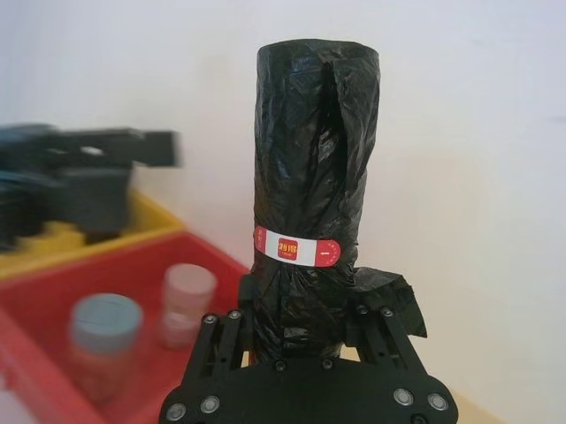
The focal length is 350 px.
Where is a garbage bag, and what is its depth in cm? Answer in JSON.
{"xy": [317, 103], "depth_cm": 10.3}
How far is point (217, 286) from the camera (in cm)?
43.6
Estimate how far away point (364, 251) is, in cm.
36.9
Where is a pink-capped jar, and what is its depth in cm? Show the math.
Pixel: (189, 286)
Endpoints: (183, 347), (192, 264)
Size in pixels = √((192 − 183)² + (347 − 264)²) = 83 px
Actual size ≈ 8.4 cm
Distance from the camera = focal length × actual size / size in pixels = 350 × 8.4 / 83 = 35.4 cm
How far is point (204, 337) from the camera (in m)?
0.137
